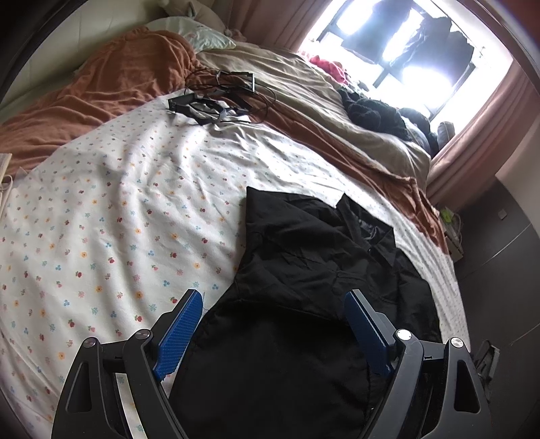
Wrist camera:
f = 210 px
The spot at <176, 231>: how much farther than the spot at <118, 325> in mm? 91 mm
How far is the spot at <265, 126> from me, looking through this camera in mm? 490 mm
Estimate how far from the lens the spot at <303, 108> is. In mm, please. 598 mm
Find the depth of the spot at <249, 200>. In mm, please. 299 mm
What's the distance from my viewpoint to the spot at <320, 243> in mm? 304 mm
